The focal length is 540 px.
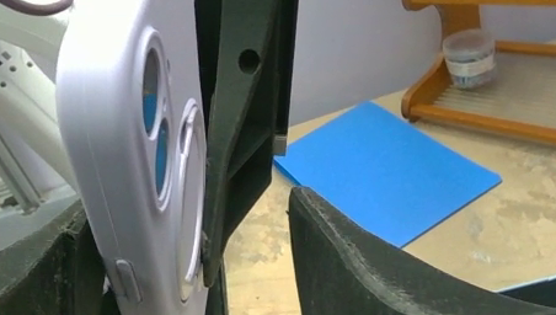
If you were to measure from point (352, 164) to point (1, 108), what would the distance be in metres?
0.402

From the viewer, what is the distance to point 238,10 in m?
0.198

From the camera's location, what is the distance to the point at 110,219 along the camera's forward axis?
0.097 meters

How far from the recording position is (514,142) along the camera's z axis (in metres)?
0.637

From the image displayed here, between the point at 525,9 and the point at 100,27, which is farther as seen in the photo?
the point at 525,9

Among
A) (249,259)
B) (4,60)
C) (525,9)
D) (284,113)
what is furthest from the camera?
(525,9)

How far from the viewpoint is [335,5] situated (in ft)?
2.379

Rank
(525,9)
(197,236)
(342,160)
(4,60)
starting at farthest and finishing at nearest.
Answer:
(525,9) → (342,160) → (4,60) → (197,236)

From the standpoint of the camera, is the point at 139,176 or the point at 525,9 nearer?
the point at 139,176

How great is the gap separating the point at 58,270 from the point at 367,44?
2.345 feet

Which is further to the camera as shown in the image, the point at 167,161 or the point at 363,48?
the point at 363,48

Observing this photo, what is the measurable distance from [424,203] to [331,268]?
1.687ft

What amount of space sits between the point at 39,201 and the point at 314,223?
2.577 feet

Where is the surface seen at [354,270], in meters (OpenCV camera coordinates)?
(0.012, 0.018, 0.091)

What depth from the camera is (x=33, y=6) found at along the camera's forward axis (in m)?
0.347

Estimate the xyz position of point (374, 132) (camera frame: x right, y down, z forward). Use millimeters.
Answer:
(119, -33, 699)

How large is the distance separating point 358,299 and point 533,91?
68.0 cm

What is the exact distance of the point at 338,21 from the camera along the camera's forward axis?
0.739 metres

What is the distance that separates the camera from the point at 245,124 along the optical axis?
21.6 cm

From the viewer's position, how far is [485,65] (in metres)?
0.698

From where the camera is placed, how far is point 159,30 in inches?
3.87

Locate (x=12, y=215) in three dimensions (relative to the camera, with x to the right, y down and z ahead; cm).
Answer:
(-42.5, 9.4, 81.1)

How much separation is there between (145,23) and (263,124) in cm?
13.5
